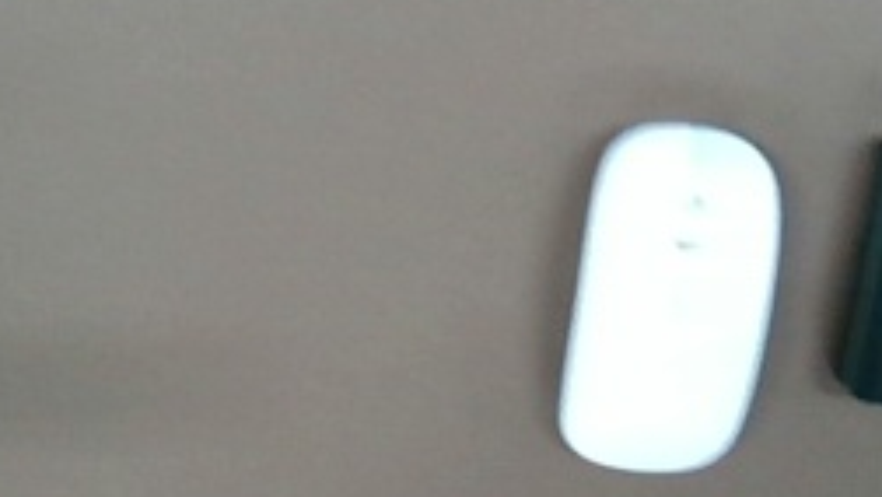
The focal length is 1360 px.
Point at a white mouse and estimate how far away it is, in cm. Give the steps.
Location: (680, 232)
Edges: (647, 470), (699, 128)
Size in pixels = √((699 − 647)² + (470 − 128)²) = 346 px
Physical size ≈ 10.9 cm
Depth = focal length × physical size ÷ size in pixels = 1360 × 10.9 ÷ 346 = 42.8 cm
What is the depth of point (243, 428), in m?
0.44
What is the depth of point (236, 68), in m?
0.41
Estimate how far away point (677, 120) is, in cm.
41.8
